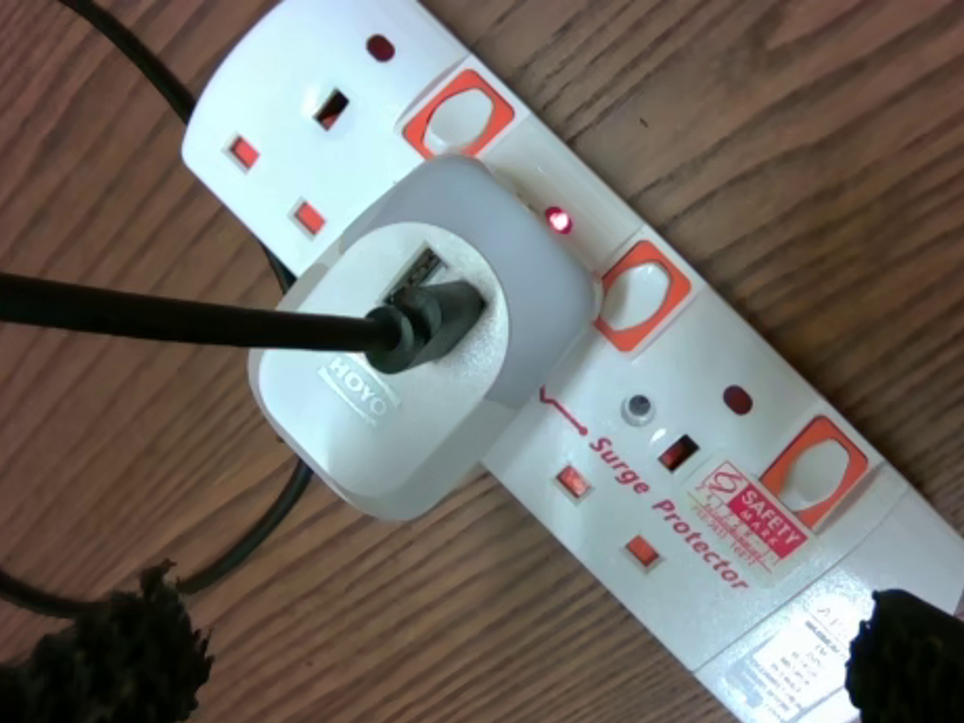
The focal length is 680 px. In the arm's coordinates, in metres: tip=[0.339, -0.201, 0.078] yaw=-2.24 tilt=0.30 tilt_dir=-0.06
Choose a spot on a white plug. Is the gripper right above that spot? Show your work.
White plug: pixel (341, 431)
Going straight down, the gripper lands at: (587, 482)
Gap right in the picture ≈ -0.043 m
Gap up in the picture ≈ 0.017 m
Picture right, in the arm's axes = (cos(yaw), sin(yaw)) = (cos(-2.24), sin(-2.24)) = (-0.620, -0.784)
Picture up, in the arm's axes = (-sin(yaw), cos(yaw)) = (0.784, -0.620)
Move = gap right × picture right + gap up × picture up = -0.043 × (-0.620, -0.784) + 0.017 × (0.784, -0.620) = (0.040, 0.023) m
Target = tip + move = (0.339, -0.201) + (0.040, 0.023) = (0.379, -0.178) m
Length of the move = √(0.040² + 0.023²) = 0.046 m
Lined up (within 0.02 m)? 0.046 ≥ 0.02, so no
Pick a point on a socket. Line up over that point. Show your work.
Socket: pixel (716, 460)
Going straight down, the gripper lands at: (587, 482)
Gap right in the picture ≈ 0.028 m
Gap up in the picture ≈ 0.007 m
Picture right, in the arm's axes = (cos(yaw), sin(yaw)) = (cos(-2.24), sin(-2.24)) = (-0.620, -0.784)
Picture up, in the arm's axes = (-sin(yaw), cos(yaw)) = (0.784, -0.620)
Move = gap right × picture right + gap up × picture up = 0.028 × (-0.620, -0.784) + 0.007 × (0.784, -0.620) = (-0.012, -0.026) m
Target = tip + move = (0.339, -0.201) + (-0.012, -0.026) = (0.327, -0.227) m
Length of the move = √((-0.012)² + (-0.026)²) = 0.029 m
Lined up to begin with (within 0.02 m)? 0.029 ≥ 0.02, so no
